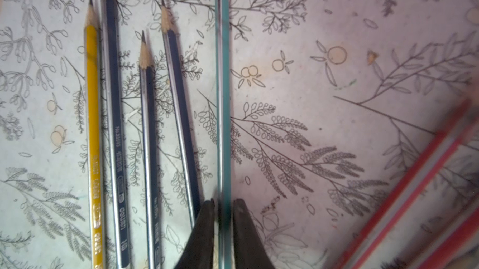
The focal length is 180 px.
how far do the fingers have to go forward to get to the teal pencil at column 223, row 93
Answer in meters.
~0.025 m
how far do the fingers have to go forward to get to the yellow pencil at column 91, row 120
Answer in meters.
~0.028 m
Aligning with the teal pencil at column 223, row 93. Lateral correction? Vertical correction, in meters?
0.000 m left, then 0.054 m up
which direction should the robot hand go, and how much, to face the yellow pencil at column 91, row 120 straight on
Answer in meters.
0.078 m left, then 0.037 m up
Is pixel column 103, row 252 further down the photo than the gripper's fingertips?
yes
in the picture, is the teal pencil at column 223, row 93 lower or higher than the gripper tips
higher
